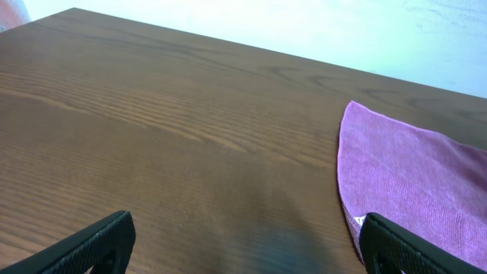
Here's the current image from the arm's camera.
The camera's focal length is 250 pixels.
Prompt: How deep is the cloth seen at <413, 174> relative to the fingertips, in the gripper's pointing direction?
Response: 213 mm.

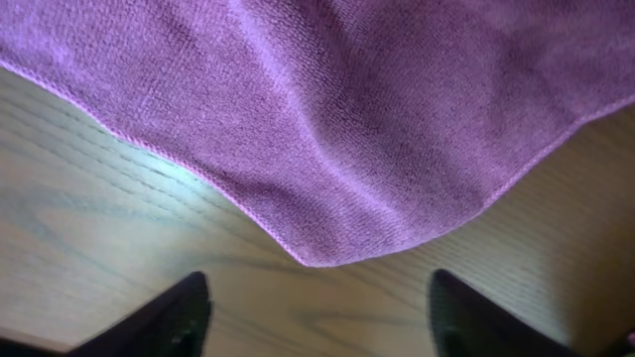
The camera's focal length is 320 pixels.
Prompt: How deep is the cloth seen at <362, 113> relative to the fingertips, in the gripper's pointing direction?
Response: 69 mm.

